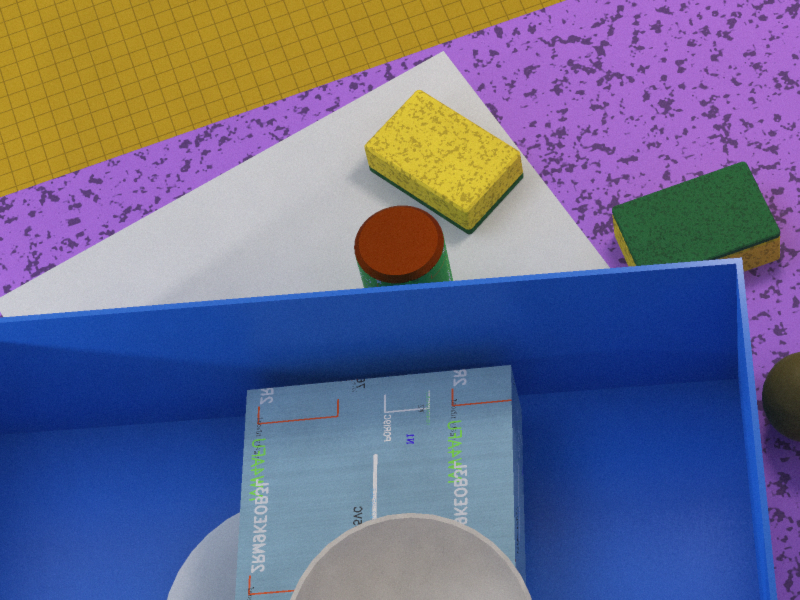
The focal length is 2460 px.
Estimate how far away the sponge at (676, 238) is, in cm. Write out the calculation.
Real span ≈ 11.4 cm
Edges: (625, 257), (768, 207)
Span in pixels = √((768 − 625)² + (257 − 207)²) = 151 px
Distance = focal length × real span ÷ span in pixels = 2460 × 11.4 ÷ 151 = 185.7 cm
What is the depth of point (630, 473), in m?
1.802
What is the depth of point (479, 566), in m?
1.602
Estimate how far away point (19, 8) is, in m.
2.942
